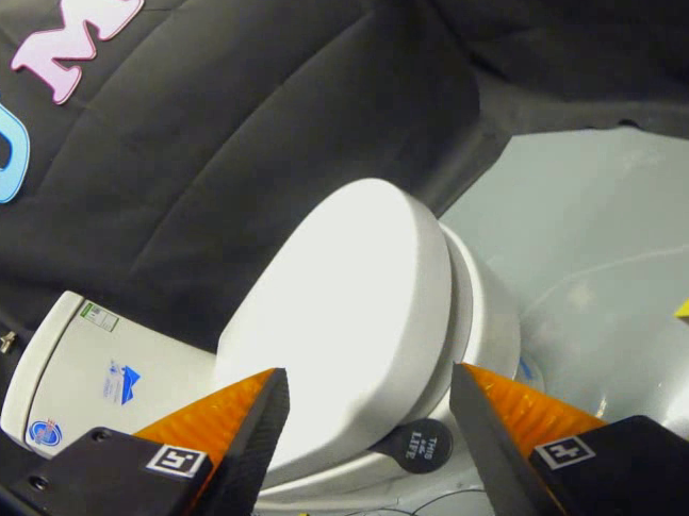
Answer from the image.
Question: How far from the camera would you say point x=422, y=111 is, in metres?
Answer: Around 0.752 metres

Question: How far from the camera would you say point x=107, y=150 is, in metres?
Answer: Around 0.635 metres

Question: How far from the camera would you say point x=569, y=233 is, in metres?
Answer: Around 0.451 metres

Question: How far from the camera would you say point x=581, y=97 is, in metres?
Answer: Around 0.549 metres

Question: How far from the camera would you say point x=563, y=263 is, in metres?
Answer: Around 0.433 metres

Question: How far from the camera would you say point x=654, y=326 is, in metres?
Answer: Around 0.272 metres

